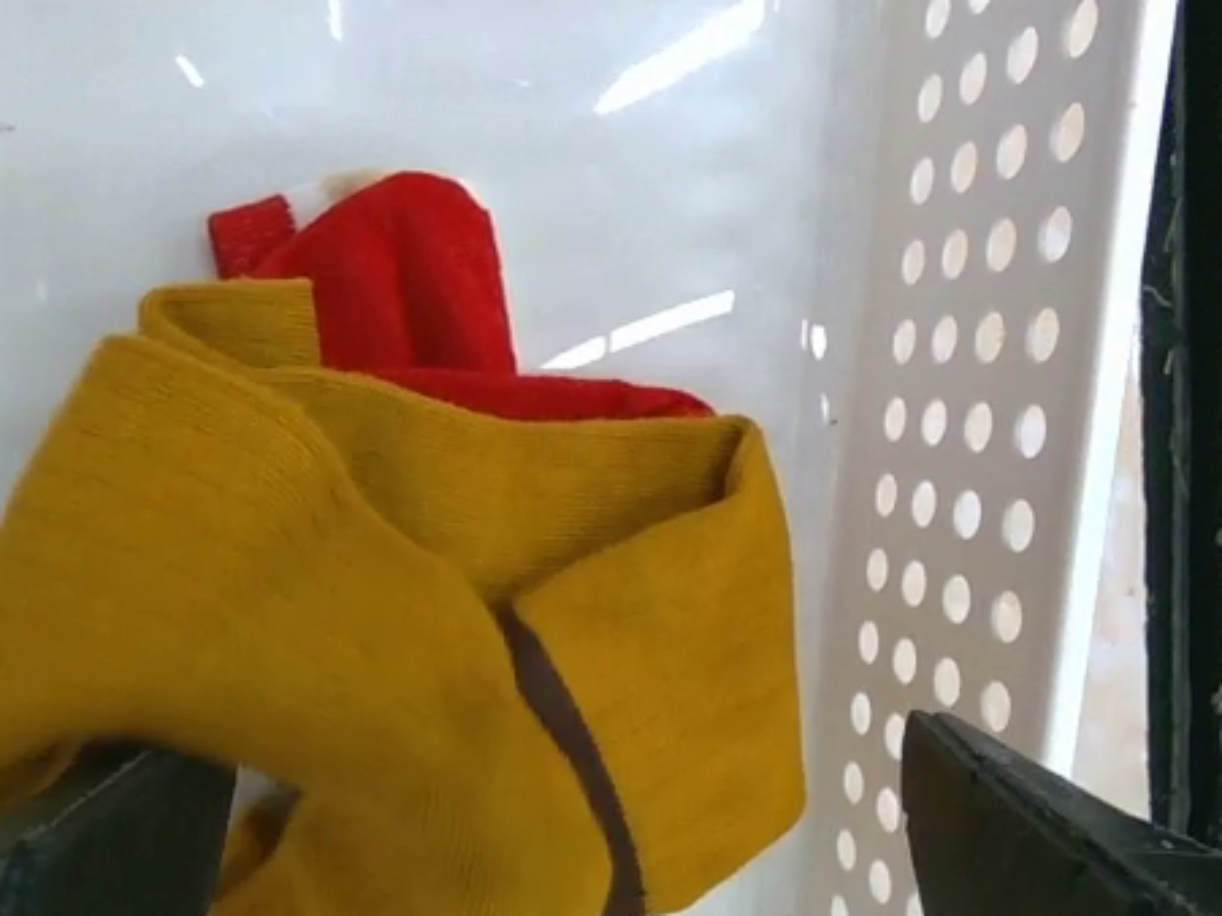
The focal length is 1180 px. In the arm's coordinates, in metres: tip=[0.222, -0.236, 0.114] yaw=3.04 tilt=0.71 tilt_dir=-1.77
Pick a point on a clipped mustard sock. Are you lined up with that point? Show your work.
Clipped mustard sock: at (424, 605)
Going straight down, the gripper lands at: (542, 670)
Error right in the picture ≈ -0.019 m
Error up in the picture ≈ 0.016 m
Picture right, in the arm's axes = (cos(yaw), sin(yaw)) = (cos(3.04), sin(3.04)) = (-0.995, 0.101)
Picture up, in the arm's axes = (-sin(yaw), cos(yaw)) = (-0.101, -0.995)
Move = error right × picture right + error up × picture up = -0.019 × (-0.995, 0.101) + 0.016 × (-0.101, -0.995) = (0.017, -0.018) m
Target = tip + move = (0.222, -0.236) + (0.017, -0.018) = (0.239, -0.254) m
Distance to move = √(0.017² + (-0.018)²) = 0.025 m
Lined up (within 0.02 m)? 0.025 ≥ 0.02, so no
